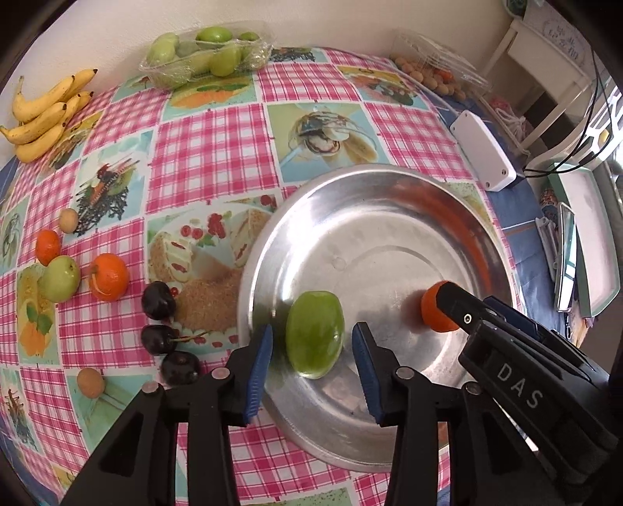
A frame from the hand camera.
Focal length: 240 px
### i need the depth for the point at (230,196)
Measure in centimeters. No need to be exact.
18

### how far between the point at (347,135) and the point at (410,207)
Measure in centimeters. No need to be exact.
10

### Quick check: how far is the point at (259,438) from the point at (505,182) in centimeters? No need to be exact.
38

### Is the point at (410,207) less than 40 centimetres out from the lens?
Yes.

### depth of the point at (347,135)
Measure in centimeters. No need to be exact.
22

### Guess how far the point at (327,342) is from the lens. Measure in centimeters. No need to be exact.
13

### Could you estimate how far the point at (505,182) is from the camera in centimeters? No need to be exact.
22

